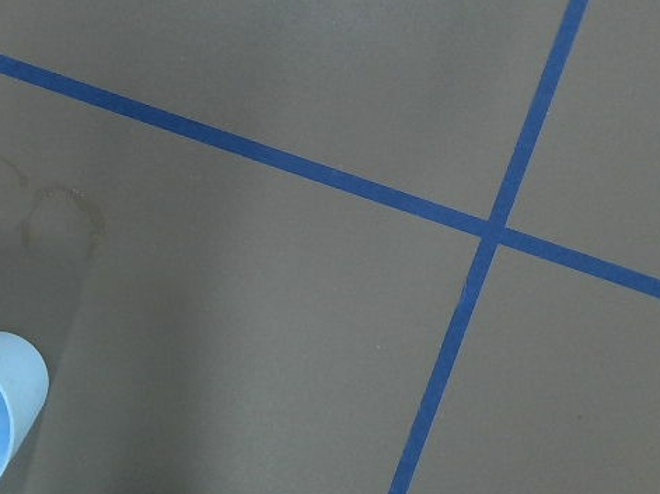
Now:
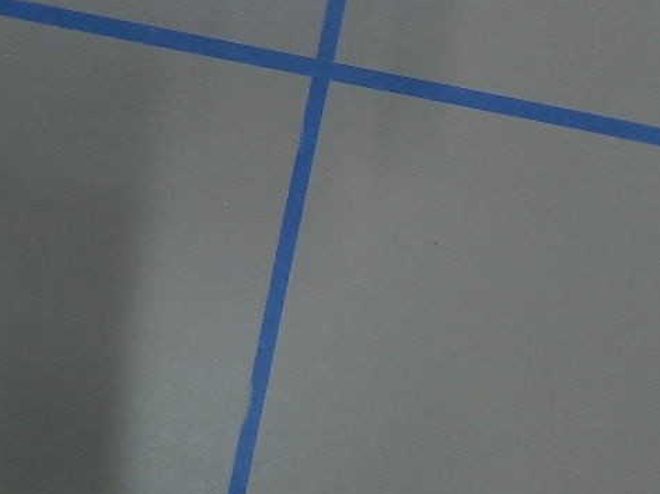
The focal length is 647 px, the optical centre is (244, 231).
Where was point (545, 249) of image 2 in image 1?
out of view
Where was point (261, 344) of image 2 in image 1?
[390, 489]
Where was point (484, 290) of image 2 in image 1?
[620, 471]
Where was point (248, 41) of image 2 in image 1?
[425, 195]
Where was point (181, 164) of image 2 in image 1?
[340, 304]
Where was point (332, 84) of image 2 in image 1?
[500, 248]
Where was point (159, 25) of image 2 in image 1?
[340, 169]
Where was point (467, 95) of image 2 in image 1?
[634, 278]
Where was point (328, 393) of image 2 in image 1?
out of view
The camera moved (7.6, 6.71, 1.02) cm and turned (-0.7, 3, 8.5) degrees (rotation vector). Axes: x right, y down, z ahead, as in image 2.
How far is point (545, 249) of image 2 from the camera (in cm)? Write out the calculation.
In image 1: out of view, so can't triangulate
Depth: about 37.4 cm
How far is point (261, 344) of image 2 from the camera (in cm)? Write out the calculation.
In image 1: (390, 489)
Lens distortion: small
Without the rotation = (390, 489) rotated by (0.7, -3, -8.5) degrees = (390, 455)
Shift in x = 390 - 261 = 129 px
Pixels from centre = 390 - 244 = 146 px
Depth = (focal length * move right - pixels from centre * move ahead) / shift = (647 * 7.6 - 146 * 1.02) / 129 = (4917.2 - 148.92) / 129 = 4768.28 / 129 = 37.0 cm
